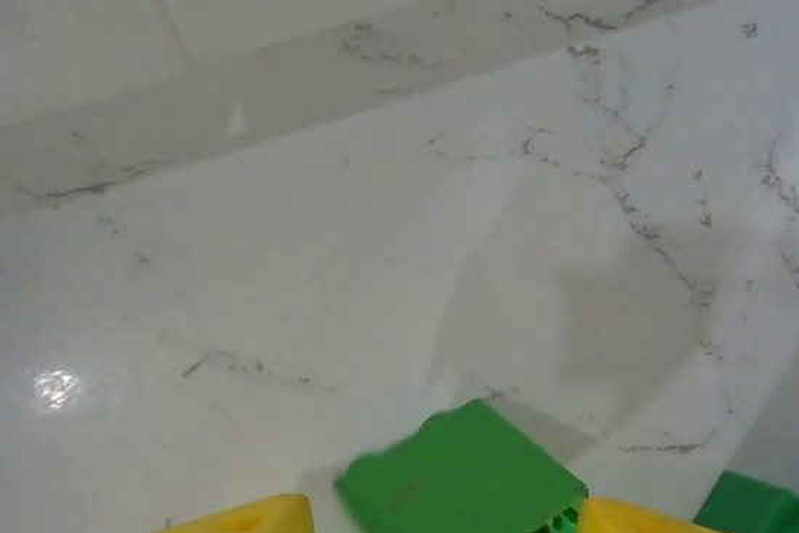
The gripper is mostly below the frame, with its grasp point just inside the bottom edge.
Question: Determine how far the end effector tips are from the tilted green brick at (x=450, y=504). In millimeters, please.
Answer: 7

